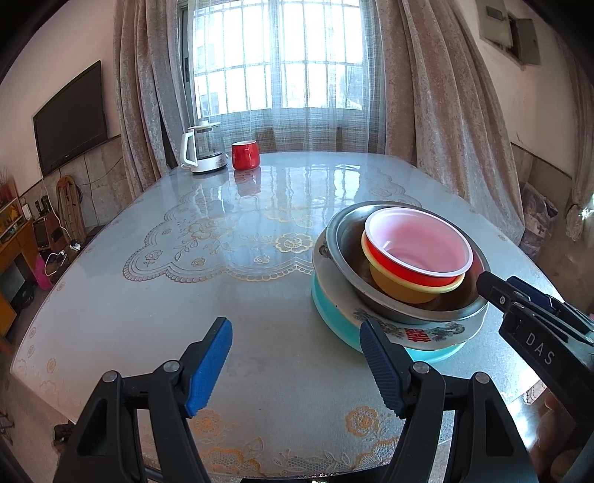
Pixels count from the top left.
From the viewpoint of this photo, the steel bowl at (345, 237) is 22.4 cm away.
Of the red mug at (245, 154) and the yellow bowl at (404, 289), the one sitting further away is the red mug.
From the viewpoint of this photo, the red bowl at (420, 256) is 24.4 cm away.
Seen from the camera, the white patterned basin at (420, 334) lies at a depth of 15.7 cm.
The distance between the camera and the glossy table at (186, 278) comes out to 28.2 cm.
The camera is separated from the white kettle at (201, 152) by 65.4 cm.
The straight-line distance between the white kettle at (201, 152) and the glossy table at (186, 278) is 55.7 cm.
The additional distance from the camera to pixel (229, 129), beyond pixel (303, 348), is 81.5 cm.
